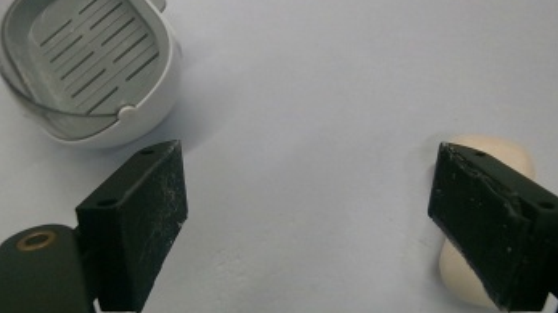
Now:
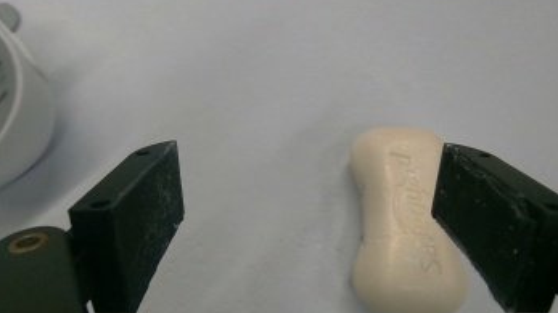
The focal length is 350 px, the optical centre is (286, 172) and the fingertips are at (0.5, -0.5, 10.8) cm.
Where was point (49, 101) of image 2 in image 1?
[180, 74]
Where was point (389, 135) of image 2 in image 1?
[475, 142]
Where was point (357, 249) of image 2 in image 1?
[442, 241]
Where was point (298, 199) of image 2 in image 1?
[384, 192]
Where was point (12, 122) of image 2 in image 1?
[159, 85]
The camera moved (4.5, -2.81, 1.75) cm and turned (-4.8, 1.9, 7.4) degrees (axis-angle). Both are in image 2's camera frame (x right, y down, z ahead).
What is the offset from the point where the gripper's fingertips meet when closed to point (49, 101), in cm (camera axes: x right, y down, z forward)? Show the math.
Match in image 1: (180, 74)
Lens distortion: small
Corrected for the turn = (180, 74) rotated by (4.8, -1.9, -7.4) degrees = (150, 56)
Shift in x = 150 - 49 = 101 px
Pixels from centre = 150 - 286 = -136 px
Depth = (focal length × move right - pixels from centre × move ahead) / shift = (350 × 4.5 - (-136) × 1.75) / 101 = (1575 - (-238)) / 101 = 1813 / 101 = 18.0 cm
Right of the camera = (x - centre x) × depth / focal length = (49 - 286) × 18.0 / 350 = -12.2 cm
Down from the camera = (y - centre y) × depth / focal length = (101 - 172) × 18.0 / 350 = -3.7 cm
Offset = (right, down, depth) - fingertips = (-12.2, -3.7, 18.0) - (0.5, -0.5, 10.8) = (-12.7, -3.2, 7.2) cm
Would closing now pinch that exact spot? no
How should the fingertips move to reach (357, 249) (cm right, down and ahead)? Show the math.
Match in image 1: (442, 241)
Lens distortion: small
Corrected for the turn = (442, 241) rotated by (4.8, -1.9, -7.4) degrees = (432, 191)
Shift in x = 432 - 357 = 75 px
Pixels from centre = 432 - 286 = 146 px
Depth = (focal length × move right - pixels from centre × move ahead) / shift = (350 × 4.5 - 146 × 1.75) / 75 = (1575 - 255.5) / 75 = 1319.5 / 75 = 17.6 cm
Right of the camera = (x - centre x) × depth / focal length = (357 - 286) × 17.6 / 350 = 3.6 cm
Down from the camera = (y - centre y) × depth / focal length = (249 - 172) × 17.6 / 350 = 3.9 cm
Offset = (right, down, depth) - fingertips = (3.6, 3.9, 17.6) - (0.5, -0.5, 10.8) = (3.1, 4.4, 6.8) cm
Would closing now pinch that exact spot? no
